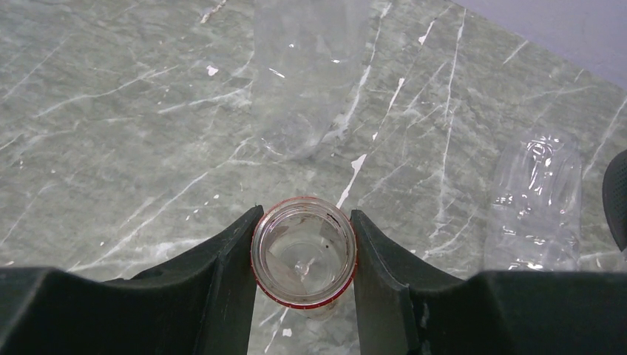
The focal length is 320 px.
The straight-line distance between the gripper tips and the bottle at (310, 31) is 288 millimeters.
